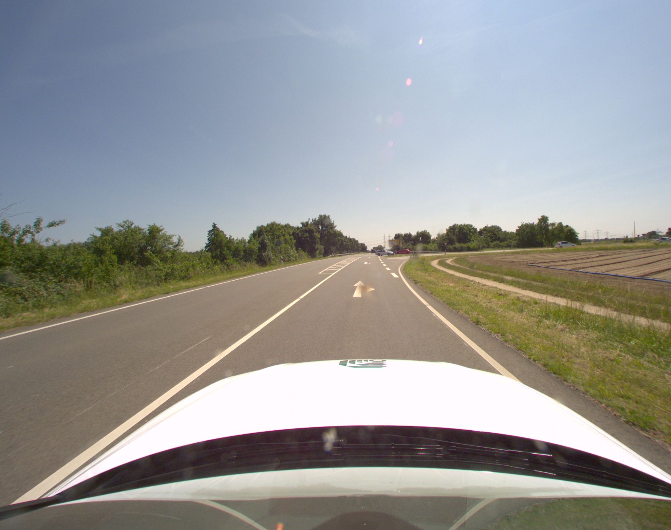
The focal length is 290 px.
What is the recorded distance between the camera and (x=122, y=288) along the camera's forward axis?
13352mm

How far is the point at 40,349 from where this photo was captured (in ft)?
16.8

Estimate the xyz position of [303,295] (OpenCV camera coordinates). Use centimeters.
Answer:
(-105, 101, 1001)

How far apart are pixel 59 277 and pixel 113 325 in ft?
28.8

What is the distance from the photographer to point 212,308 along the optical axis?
26.8ft

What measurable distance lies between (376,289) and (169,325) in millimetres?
6946

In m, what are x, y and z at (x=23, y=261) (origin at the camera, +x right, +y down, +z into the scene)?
(-12.03, -0.18, 12.33)

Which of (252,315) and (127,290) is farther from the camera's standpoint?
(127,290)

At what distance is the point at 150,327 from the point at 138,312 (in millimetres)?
2122

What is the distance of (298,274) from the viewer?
19072 mm

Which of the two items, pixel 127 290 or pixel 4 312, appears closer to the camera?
pixel 4 312

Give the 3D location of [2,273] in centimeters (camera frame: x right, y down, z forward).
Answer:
(-1070, 23, 1035)

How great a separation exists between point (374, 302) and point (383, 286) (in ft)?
12.2

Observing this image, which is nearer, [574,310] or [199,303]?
[574,310]

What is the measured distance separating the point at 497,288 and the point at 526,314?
4.93 m

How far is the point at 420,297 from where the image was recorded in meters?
9.10

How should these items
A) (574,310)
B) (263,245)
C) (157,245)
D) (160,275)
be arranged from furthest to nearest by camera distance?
(263,245) > (157,245) > (160,275) > (574,310)

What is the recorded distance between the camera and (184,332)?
5837 millimetres

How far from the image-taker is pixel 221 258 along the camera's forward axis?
27266 mm

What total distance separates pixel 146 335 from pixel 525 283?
40.6 feet

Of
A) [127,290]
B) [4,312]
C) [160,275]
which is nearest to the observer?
[4,312]

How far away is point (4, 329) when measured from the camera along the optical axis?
6.75m

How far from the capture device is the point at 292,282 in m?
14.4
